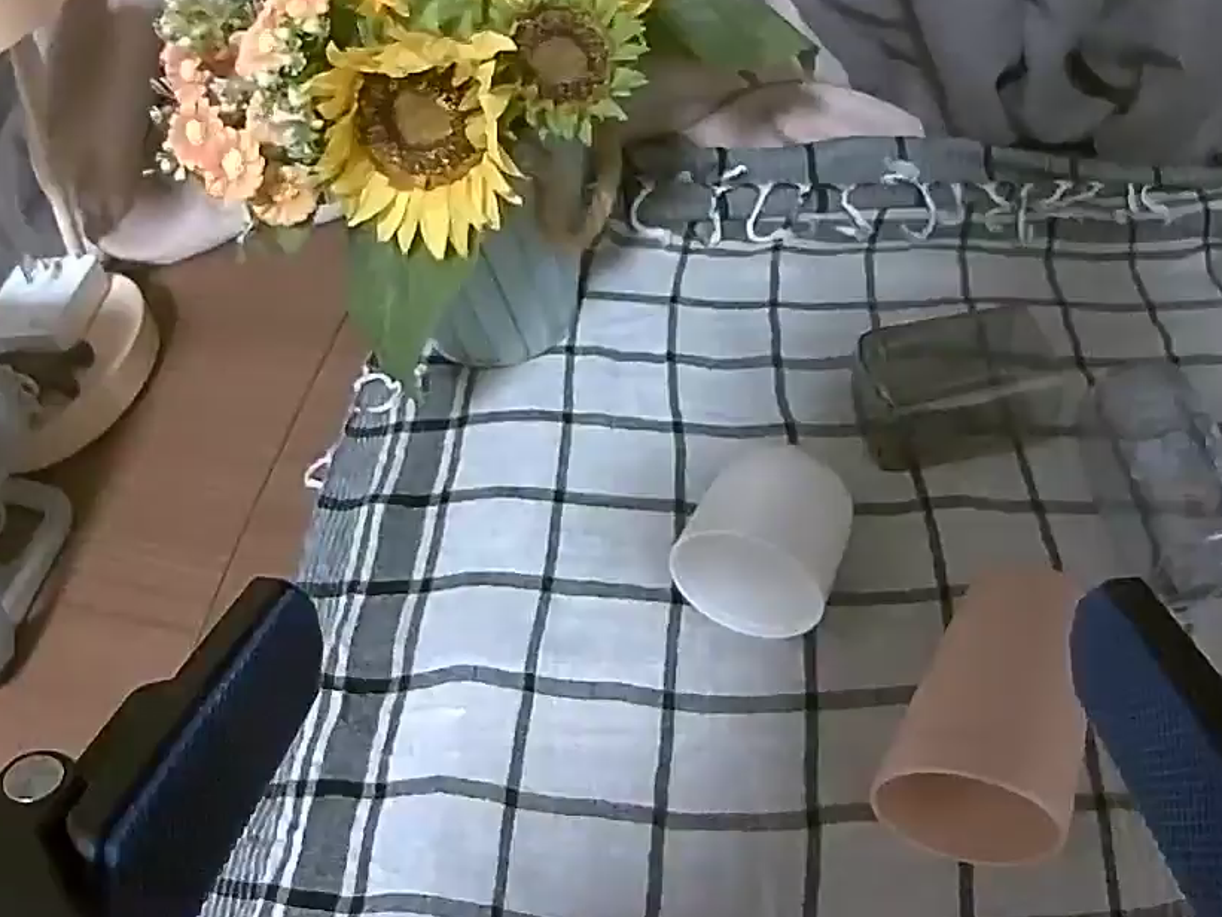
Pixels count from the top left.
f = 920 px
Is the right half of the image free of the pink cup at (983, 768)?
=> no
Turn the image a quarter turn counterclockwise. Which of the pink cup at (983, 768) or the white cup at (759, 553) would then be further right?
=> the pink cup
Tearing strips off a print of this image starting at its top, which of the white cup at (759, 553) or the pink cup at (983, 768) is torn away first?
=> the white cup
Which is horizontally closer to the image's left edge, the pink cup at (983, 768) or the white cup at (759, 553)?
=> the white cup
